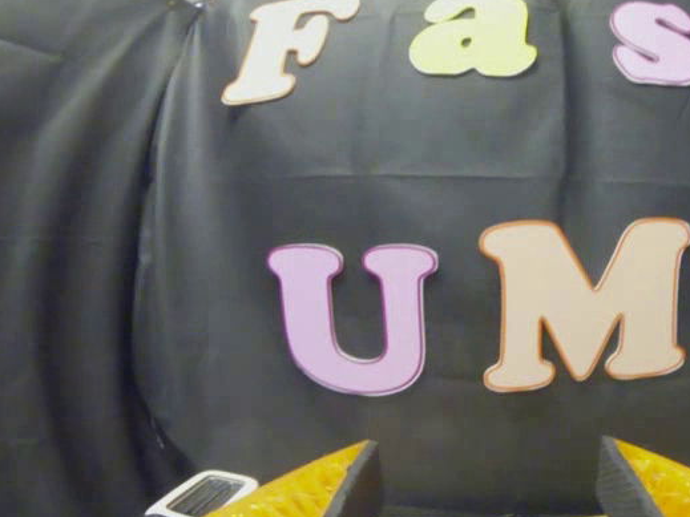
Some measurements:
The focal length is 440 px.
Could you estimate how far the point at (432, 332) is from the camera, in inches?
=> 26.9 in
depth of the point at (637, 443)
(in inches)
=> 22.9 in
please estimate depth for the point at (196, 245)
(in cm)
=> 83.3 cm
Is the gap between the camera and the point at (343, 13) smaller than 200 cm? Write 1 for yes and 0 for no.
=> 1
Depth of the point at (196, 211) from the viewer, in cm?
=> 83.6 cm
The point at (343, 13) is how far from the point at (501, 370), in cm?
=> 83.3 cm
